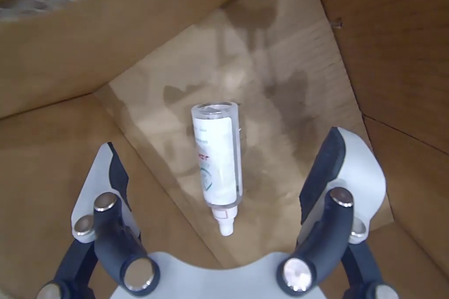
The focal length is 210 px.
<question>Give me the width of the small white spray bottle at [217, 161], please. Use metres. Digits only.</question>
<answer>0.037</answer>
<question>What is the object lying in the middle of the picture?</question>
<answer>A small bottle with a white label</answer>
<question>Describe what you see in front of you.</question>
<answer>You are looking down into what appears to be a brown cardboard box with a small, white-labeled bottle lying on its bottom. Your two gray and dark gripper fingers are open at the lower left and lower right, and faint shadows fall on the cardboard.</answer>
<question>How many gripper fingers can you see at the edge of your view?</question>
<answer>Two gripper fingers are visible, one on each side.</answer>
